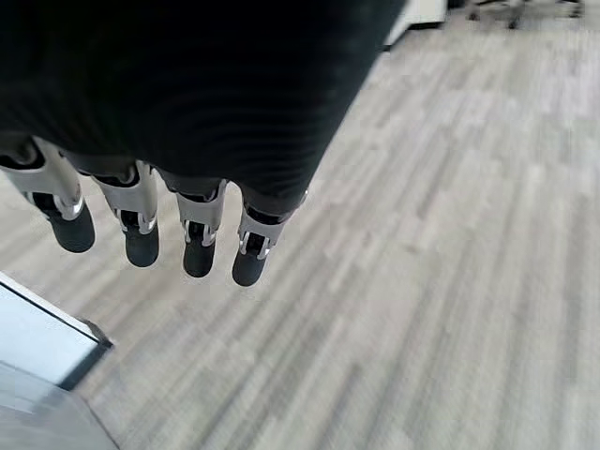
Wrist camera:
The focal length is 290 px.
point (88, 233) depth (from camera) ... 13.7 centimetres.
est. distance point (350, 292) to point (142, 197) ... 65.2 centimetres.
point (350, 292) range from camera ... 71.2 centimetres.
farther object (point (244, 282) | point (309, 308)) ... Point (309, 308).
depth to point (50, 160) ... 8.0 centimetres.
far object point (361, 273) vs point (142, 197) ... Point (361, 273).
